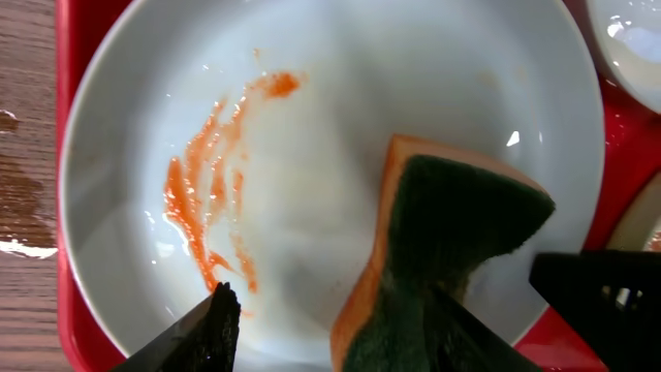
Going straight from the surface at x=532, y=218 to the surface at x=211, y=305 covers 98 mm.
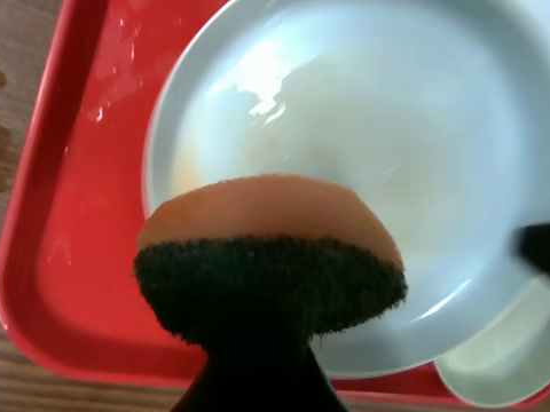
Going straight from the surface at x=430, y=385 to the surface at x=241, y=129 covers 225 mm.
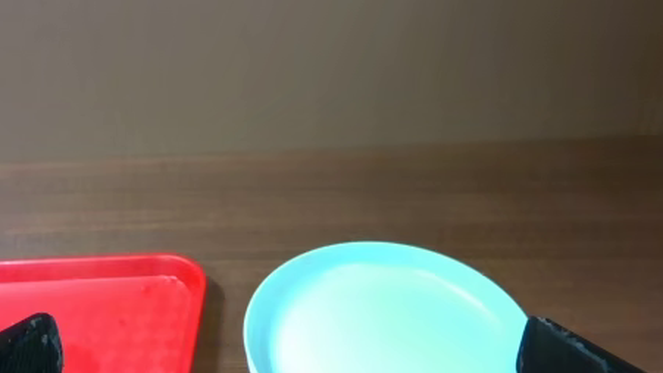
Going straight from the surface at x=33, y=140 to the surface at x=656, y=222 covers 712 mm.
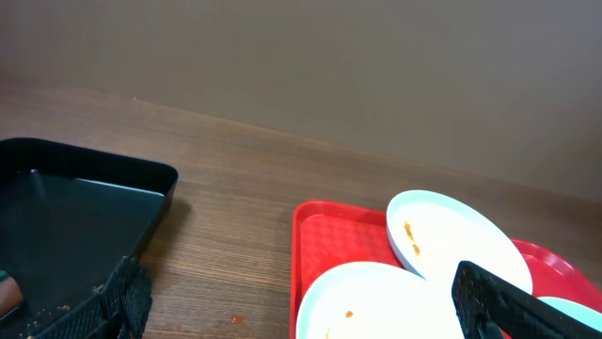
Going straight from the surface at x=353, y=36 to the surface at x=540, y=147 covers 452 mm.
